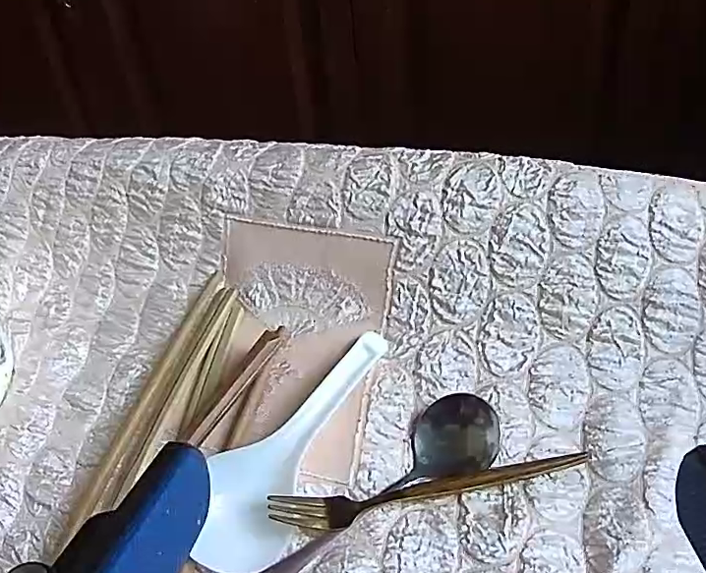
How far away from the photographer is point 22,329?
0.353m

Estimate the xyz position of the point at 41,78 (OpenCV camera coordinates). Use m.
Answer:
(-0.511, -0.329, 0.847)

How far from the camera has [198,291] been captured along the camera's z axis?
1.132 ft

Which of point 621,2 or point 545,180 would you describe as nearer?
point 545,180

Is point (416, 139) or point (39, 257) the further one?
point (416, 139)

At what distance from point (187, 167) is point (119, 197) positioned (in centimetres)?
5.1

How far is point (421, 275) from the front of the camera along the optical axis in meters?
0.315

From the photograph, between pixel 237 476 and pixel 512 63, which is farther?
pixel 512 63

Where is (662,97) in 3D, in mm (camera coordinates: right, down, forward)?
(421, -265, 732)

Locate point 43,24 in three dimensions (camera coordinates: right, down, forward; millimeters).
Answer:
(-481, -389, 773)

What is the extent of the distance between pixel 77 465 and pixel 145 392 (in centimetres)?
5.5

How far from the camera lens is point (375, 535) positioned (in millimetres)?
247

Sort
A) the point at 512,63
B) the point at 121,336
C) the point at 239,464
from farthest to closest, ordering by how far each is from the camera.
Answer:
the point at 512,63
the point at 121,336
the point at 239,464

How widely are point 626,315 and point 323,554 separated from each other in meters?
0.188

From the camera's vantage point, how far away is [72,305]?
1.168ft

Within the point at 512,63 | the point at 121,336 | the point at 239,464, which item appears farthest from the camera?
the point at 512,63

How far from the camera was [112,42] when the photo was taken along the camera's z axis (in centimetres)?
79.2

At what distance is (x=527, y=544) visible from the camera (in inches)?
9.21

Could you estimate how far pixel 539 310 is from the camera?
0.979 ft

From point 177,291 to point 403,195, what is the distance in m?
0.142

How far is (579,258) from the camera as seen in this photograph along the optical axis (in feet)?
0.973

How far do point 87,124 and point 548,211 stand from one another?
845mm

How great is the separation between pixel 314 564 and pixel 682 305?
0.721ft
